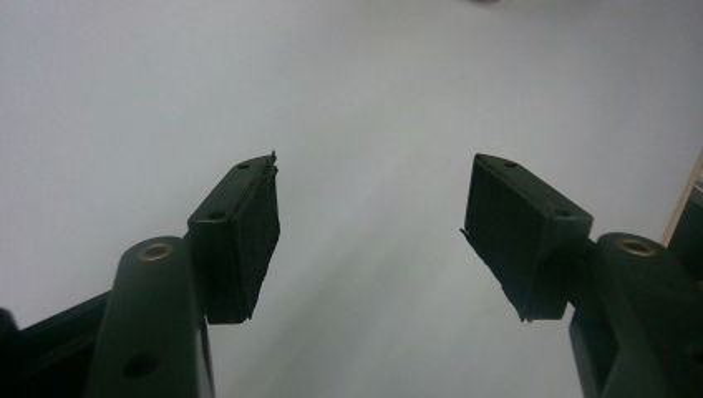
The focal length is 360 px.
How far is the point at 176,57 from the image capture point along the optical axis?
8.15 inches

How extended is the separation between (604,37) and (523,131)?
0.12 meters

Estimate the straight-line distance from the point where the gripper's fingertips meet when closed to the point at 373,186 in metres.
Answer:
0.08

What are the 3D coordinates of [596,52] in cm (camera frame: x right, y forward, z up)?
(17.2, 25.1, 10.3)

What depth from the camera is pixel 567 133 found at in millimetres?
216

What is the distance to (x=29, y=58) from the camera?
0.20 meters

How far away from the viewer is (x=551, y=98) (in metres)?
0.23

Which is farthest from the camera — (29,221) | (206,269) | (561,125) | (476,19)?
(476,19)

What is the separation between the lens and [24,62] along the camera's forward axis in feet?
0.64

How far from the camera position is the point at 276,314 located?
0.15 meters

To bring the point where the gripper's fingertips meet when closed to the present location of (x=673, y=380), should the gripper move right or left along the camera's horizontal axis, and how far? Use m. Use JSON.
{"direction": "right", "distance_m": 0.037}

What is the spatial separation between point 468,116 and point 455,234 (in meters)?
0.08

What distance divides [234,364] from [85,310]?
0.09 meters

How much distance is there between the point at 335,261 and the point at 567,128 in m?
0.17

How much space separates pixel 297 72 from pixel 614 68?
216mm

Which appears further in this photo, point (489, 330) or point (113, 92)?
point (113, 92)

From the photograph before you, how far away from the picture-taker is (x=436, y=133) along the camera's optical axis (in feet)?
0.67

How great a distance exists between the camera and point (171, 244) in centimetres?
7.4

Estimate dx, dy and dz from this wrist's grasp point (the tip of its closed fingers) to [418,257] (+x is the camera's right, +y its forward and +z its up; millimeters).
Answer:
(27, 65, -33)

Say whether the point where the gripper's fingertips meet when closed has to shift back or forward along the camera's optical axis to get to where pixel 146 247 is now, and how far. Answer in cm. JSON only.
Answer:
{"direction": "back", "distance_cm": 3.3}

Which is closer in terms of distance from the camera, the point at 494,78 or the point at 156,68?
the point at 156,68

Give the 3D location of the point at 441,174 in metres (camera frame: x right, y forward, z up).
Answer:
(0.049, 0.194, 0.013)

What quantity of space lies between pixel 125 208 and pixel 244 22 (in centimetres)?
13.4

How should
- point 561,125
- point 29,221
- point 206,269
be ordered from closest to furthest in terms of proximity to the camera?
point 206,269, point 29,221, point 561,125

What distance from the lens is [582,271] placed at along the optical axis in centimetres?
6.8

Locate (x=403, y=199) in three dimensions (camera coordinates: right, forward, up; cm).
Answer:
(2.7, 18.5, 0.0)
